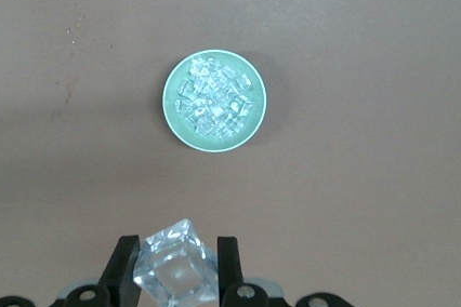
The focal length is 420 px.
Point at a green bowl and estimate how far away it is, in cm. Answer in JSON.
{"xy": [184, 131], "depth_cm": 57.0}
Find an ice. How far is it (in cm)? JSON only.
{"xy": [174, 271], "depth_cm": 17.7}
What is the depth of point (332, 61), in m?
0.588
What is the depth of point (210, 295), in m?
0.178
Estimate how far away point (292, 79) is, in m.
0.592
